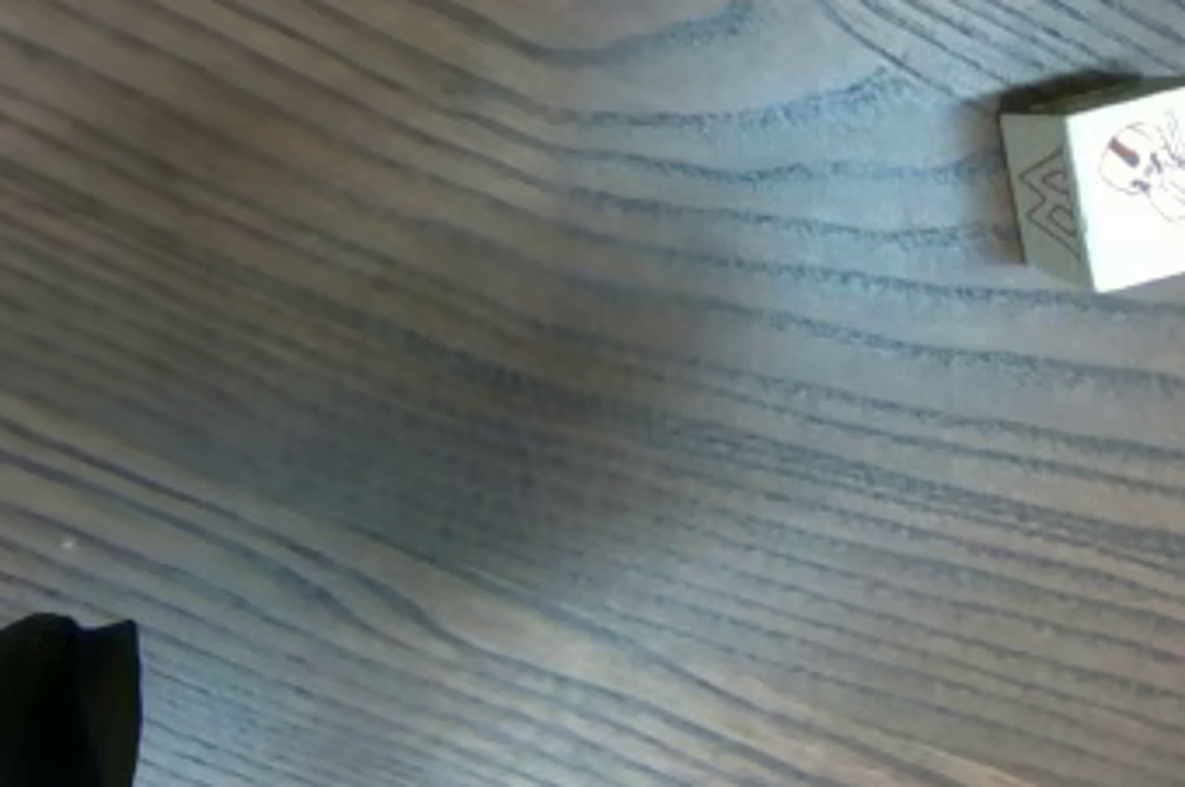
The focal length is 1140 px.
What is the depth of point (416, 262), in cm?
20.9
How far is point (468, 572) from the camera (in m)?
0.219
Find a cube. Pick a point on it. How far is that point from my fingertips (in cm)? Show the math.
Where the fingertips would meet: at (645, 684), depth ≈ 9.5 cm
Cube: at (1127, 154), depth ≈ 18.7 cm
Ahead = object depth − fingertip depth = 18.7 − 9.5 = 9.2 cm
Right of the fingertips ≈ 7.9 cm
Down from the fingertips ≈ -5.5 cm
Straight-line distance = √(ahead² + right² + down²) = √(9.2² + 7.9² + (-5.5)²) = 13.3 cm
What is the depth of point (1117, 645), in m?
0.235
